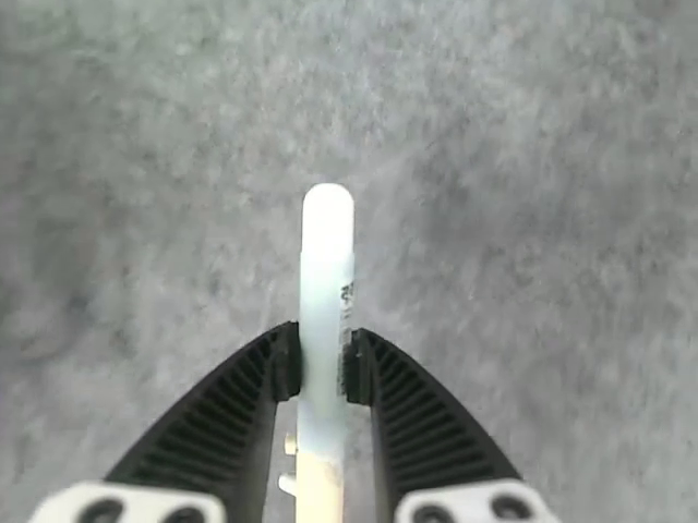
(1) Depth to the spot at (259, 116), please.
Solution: 17.2 cm
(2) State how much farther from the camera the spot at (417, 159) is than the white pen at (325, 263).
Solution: 6.2 cm
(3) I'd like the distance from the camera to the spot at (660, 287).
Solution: 20.3 cm
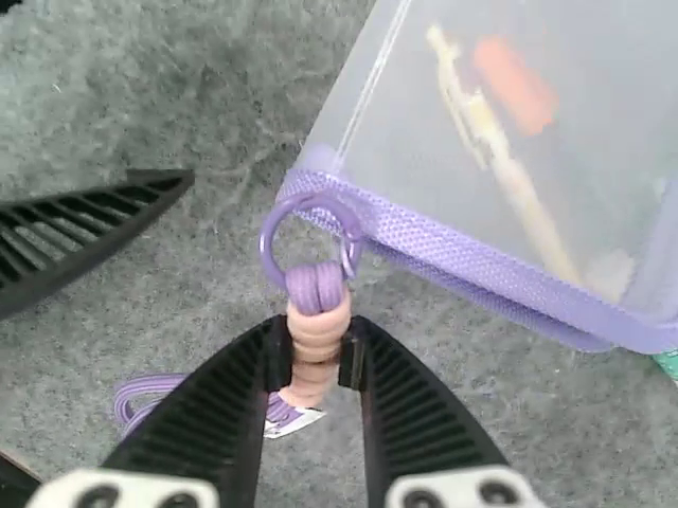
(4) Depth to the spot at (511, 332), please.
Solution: 22.2 cm
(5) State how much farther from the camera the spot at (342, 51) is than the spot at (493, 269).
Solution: 5.2 cm
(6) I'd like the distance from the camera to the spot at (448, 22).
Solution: 18.7 cm
